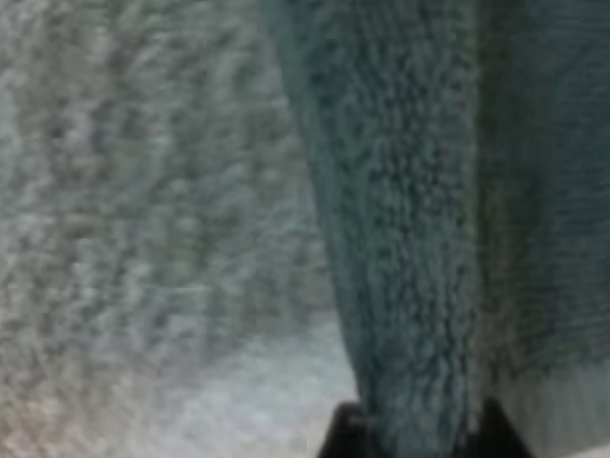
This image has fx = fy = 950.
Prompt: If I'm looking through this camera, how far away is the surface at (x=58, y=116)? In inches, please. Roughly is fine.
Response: Around 7 inches.

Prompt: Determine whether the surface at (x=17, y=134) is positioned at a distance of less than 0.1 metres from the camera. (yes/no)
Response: no

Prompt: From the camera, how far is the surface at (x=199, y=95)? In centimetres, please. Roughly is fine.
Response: Close to 19 centimetres.

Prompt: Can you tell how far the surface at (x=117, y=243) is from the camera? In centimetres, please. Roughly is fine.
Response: The depth is 18 centimetres.

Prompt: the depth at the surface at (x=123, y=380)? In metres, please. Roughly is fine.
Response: Roughly 0.19 metres from the viewpoint.

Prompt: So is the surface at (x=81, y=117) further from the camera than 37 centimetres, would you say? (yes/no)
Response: no

